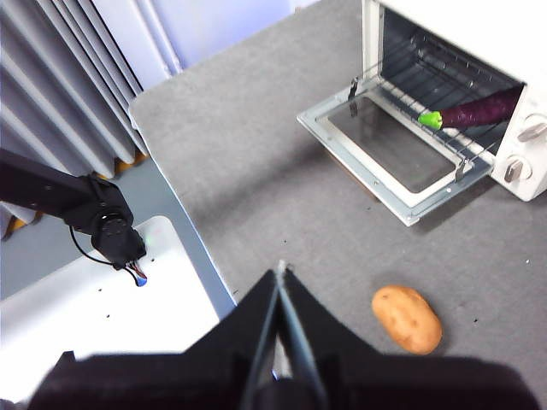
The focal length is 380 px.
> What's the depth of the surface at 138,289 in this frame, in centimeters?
That's 60.4 cm.
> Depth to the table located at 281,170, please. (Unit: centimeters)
The camera is 68.7 cm from the table located at 281,170.
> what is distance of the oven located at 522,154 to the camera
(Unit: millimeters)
Maybe 501 mm.
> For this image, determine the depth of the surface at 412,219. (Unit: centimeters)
Roughly 54.3 cm from the viewpoint.
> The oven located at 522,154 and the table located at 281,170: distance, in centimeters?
That's roughly 36.3 cm.
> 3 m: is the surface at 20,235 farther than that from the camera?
no
